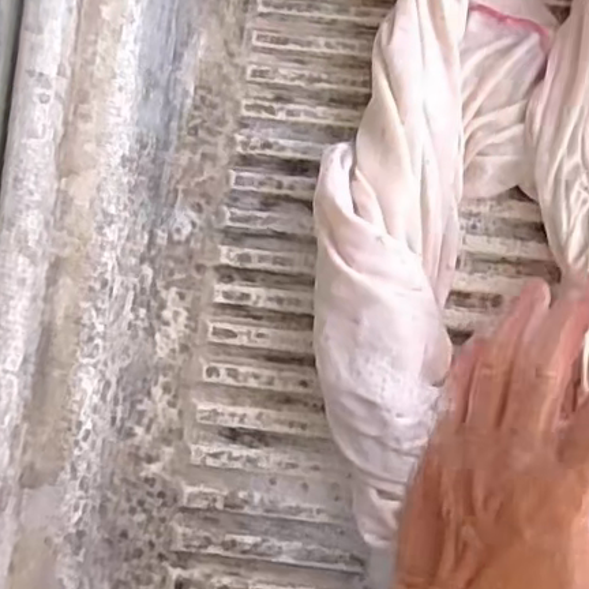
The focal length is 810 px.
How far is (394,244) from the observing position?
0.347m

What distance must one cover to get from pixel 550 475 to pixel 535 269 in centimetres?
11.0

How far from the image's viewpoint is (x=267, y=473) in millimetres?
390

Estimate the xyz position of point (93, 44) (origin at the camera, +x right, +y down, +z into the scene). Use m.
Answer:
(-0.091, -0.114, 0.367)

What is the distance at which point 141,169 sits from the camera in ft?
1.283

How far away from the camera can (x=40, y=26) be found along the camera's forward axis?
0.348m

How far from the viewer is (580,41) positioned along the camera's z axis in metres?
0.360

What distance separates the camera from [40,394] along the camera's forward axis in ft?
1.231

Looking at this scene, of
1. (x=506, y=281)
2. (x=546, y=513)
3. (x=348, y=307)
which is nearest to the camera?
(x=546, y=513)

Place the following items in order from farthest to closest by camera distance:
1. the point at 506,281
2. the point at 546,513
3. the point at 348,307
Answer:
the point at 506,281, the point at 348,307, the point at 546,513

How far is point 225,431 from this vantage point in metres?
0.396

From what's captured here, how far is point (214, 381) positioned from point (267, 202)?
0.090 m

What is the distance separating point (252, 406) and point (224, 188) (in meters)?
0.108

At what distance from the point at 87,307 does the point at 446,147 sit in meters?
0.177

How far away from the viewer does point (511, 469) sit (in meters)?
0.318

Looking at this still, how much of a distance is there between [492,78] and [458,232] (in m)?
0.076

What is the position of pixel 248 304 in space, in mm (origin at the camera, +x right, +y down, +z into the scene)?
(-21, 4, 396)

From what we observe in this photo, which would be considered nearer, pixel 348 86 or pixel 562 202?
pixel 562 202

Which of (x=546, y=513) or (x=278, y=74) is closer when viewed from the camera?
(x=546, y=513)

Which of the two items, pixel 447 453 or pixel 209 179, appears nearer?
pixel 447 453

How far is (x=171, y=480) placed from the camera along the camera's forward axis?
398mm

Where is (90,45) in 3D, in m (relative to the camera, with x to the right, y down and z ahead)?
(-0.092, -0.113, 0.366)

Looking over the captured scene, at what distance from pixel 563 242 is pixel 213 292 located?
0.170 meters
